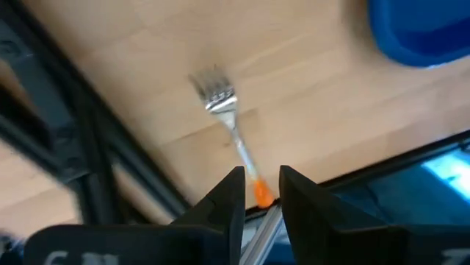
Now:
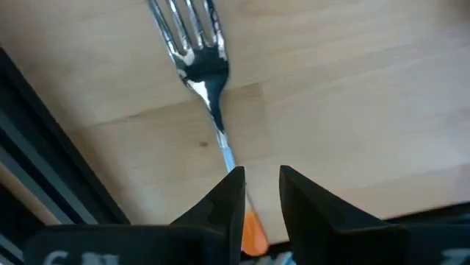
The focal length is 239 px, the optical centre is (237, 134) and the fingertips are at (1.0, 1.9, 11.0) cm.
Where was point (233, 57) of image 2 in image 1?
[238, 98]
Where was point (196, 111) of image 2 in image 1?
[219, 128]
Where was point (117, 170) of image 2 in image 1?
[177, 167]
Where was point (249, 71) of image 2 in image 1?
[248, 103]
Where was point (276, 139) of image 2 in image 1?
[270, 136]
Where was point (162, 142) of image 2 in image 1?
[201, 148]
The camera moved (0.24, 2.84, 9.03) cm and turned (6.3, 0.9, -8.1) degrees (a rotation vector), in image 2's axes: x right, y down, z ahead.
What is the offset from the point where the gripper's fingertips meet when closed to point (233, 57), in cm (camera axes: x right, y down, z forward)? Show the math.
In image 1: (238, 98)
Lens distortion: small
With the camera's turn undone = (238, 98) rotated by (-6.3, -0.9, 8.1) degrees = (237, 125)
Parallax in y = 125 - 57 = 68 px
Pixels from centre = 125 - 134 = -9 px
Depth = (focal length * move down - pixels from centre * move ahead) / parallax = (239 * 2.84 - (-9) * 9.03) / 68 = (678.76 - (-81.27)) / 68 = 760.03 / 68 = 11.2 cm
Right of the camera = (x - centre x) * depth / focal length = (233 - 237) * 11.2 / 239 = -0.2 cm
Down from the camera = (y - centre y) * depth / focal length = (57 - 134) * 11.2 / 239 = -3.6 cm
Offset = (right, down, depth) - fingertips = (-0.2, -3.6, 11.2) - (1.0, 1.9, 11.0) = (-1.2, -5.5, 0.2) cm
Between the fingers? no
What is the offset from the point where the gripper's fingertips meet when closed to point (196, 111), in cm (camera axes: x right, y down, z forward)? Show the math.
In image 1: (219, 128)
Lens distortion: small
With the camera's turn undone = (219, 128) rotated by (-6.3, -0.9, 8.1) degrees = (214, 151)
Parallax in y = 151 - 111 = 40 px
Pixels from centre = 151 - 134 = 17 px
Depth = (focal length * move down - pixels from centre * move ahead) / parallax = (239 * 2.84 - 17 * 9.03) / 40 = (678.76 - 153.51) / 40 = 525.25 / 40 = 13.1 cm
Right of the camera = (x - centre x) * depth / focal length = (196 - 237) * 13.1 / 239 = -2.2 cm
Down from the camera = (y - centre y) * depth / focal length = (111 - 134) * 13.1 / 239 = -1.3 cm
Offset = (right, down, depth) - fingertips = (-2.2, -1.3, 13.1) - (1.0, 1.9, 11.0) = (-3.2, -3.2, 2.1) cm
Between the fingers? no
